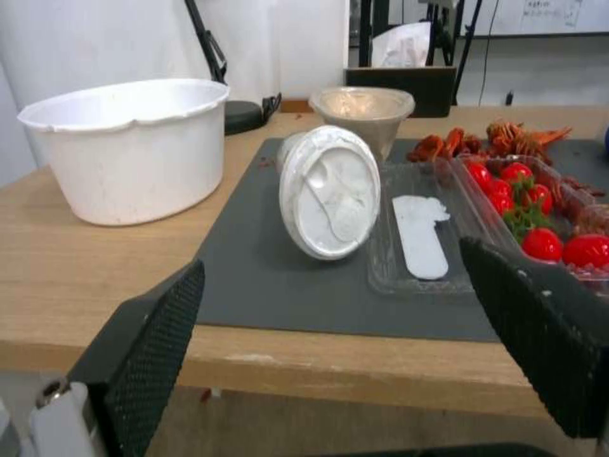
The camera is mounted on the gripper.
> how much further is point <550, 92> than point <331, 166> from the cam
Around 2285 mm, I think.
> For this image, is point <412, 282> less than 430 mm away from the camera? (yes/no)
yes
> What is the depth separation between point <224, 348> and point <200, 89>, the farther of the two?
249 mm, approximately.
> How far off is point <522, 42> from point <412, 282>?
approx 2936 mm
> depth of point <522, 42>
It's 2394 mm away.
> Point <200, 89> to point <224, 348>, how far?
347 mm
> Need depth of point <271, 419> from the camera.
That's 1009 mm.
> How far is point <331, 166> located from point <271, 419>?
~921 mm
